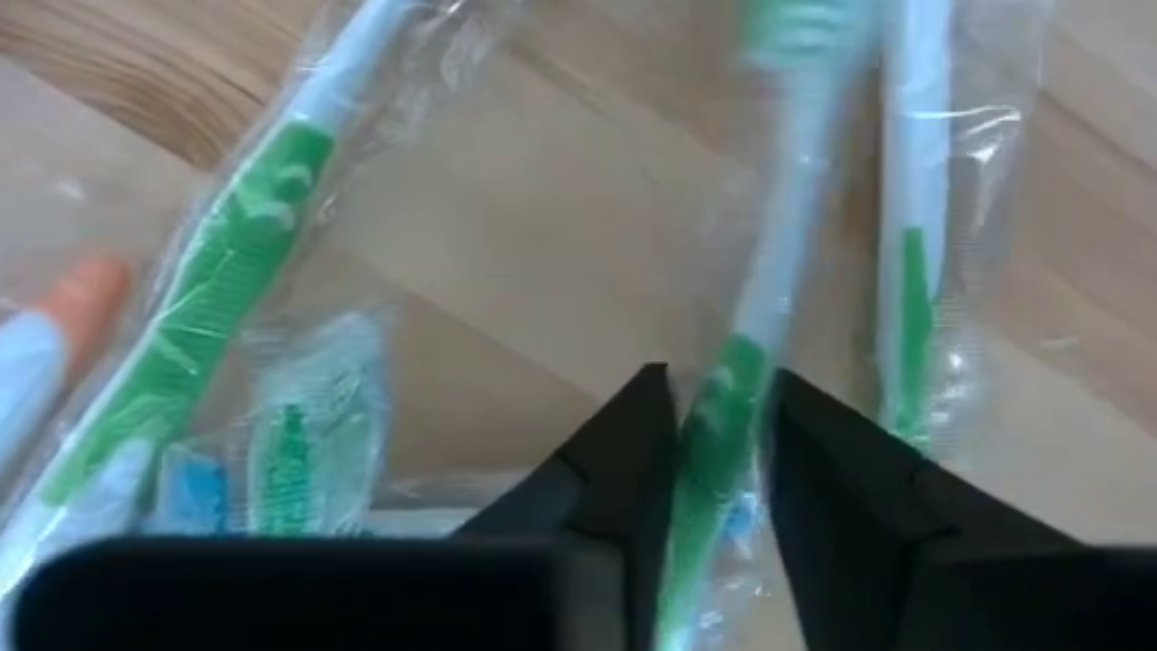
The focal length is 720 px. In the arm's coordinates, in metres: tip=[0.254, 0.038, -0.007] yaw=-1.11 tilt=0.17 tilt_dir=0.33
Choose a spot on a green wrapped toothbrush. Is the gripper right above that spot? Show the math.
Green wrapped toothbrush: pixel (772, 204)
Going straight down, the gripper lands at: (719, 393)
Error right in the image ≈ 0.008 m
Error up in the image ≈ 0.028 m
Image right, in the arm's axes = (cos(yaw), sin(yaw)) = (cos(-1.11), sin(-1.11)) = (0.445, -0.896)
Image up, in the arm's axes = (-sin(yaw), cos(yaw)) = (0.896, 0.445)
Move = error right * image right + error up * image up = 0.008 * (0.445, -0.896) + 0.028 * (0.896, 0.445) = (0.029, 0.005) m
Target = tip + move = (0.254, 0.038) + (0.029, 0.005) = (0.283, 0.043) m
Distance to move = sqrt(0.029^2 + 0.005^2) = 0.029 m
Lined up (within 0.02 m)? 0.029 >= 0.02, so no
